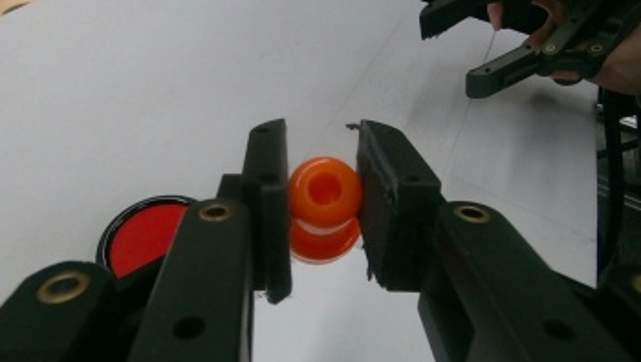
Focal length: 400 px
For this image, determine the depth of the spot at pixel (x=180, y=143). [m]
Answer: 0.270 m
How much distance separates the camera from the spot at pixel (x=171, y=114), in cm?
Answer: 28.7 cm
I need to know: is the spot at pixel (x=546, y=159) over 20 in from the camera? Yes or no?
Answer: No
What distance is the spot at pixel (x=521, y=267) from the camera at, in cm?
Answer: 6.5 cm
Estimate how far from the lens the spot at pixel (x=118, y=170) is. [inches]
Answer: 9.7 in
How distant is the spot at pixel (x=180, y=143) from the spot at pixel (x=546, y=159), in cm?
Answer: 28.0 cm
